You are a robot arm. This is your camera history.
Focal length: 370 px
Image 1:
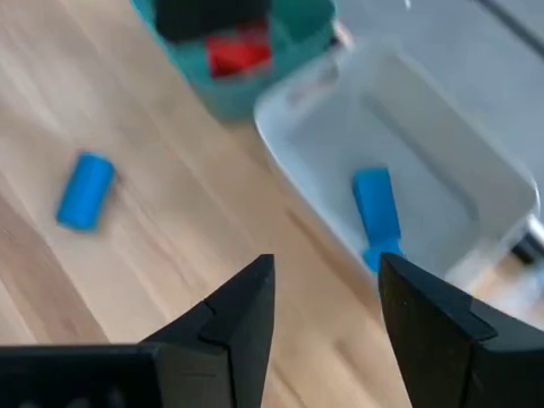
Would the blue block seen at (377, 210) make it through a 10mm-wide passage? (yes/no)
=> no
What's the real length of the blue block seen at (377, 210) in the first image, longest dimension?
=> Roughly 65mm at its longest.
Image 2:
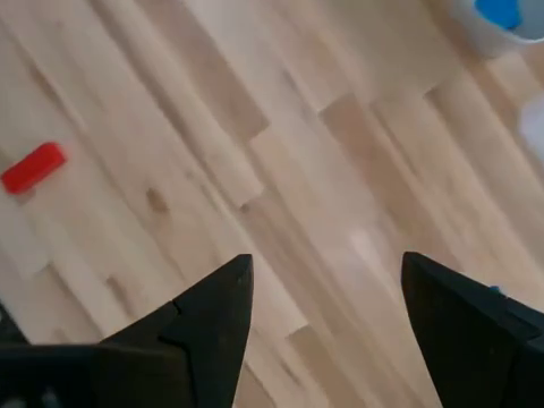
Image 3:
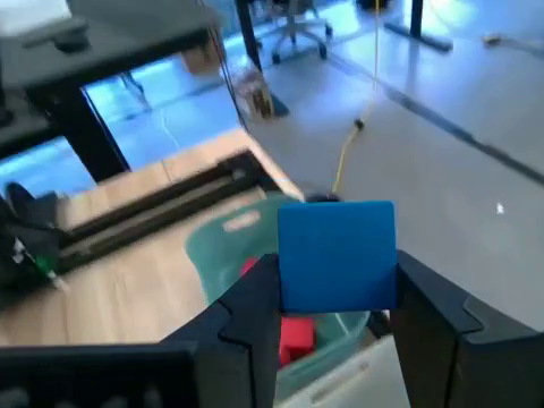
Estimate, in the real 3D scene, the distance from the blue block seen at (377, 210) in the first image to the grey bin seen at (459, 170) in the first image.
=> My estimate is 83mm.
